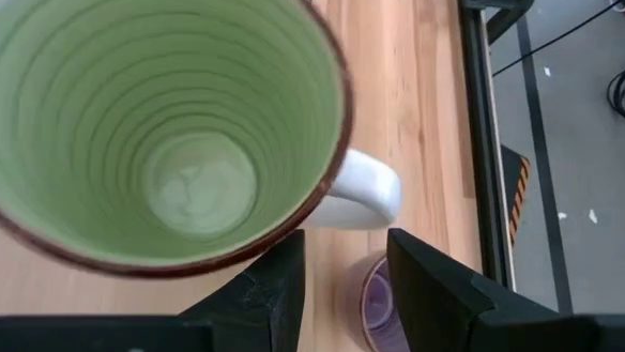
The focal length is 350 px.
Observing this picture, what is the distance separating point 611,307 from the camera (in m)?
1.413

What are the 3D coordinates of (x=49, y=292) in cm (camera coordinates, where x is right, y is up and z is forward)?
(-20.8, -9.2, 27.4)

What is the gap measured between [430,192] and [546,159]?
1470 mm

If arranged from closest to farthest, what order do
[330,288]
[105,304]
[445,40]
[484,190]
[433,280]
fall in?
[433,280]
[105,304]
[330,288]
[484,190]
[445,40]

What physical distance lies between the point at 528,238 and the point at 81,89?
1627 mm

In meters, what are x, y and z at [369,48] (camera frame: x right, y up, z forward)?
(0.068, 0.150, 0.414)

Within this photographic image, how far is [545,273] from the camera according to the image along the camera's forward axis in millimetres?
1377

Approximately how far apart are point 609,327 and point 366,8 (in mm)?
454

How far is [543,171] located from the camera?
4.958ft

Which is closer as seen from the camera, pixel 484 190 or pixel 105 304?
pixel 105 304

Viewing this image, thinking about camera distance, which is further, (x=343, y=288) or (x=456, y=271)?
(x=343, y=288)

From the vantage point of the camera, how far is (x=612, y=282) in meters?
1.446

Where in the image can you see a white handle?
[354,190]

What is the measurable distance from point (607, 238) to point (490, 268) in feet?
5.232

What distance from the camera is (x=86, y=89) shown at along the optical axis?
0.112 meters

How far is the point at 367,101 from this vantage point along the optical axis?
0.394m

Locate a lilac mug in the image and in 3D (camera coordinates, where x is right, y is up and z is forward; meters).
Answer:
(376, 304), at (0.055, -0.112, 0.301)

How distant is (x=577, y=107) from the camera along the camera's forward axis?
166.7 cm

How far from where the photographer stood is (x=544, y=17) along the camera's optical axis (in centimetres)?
178.1
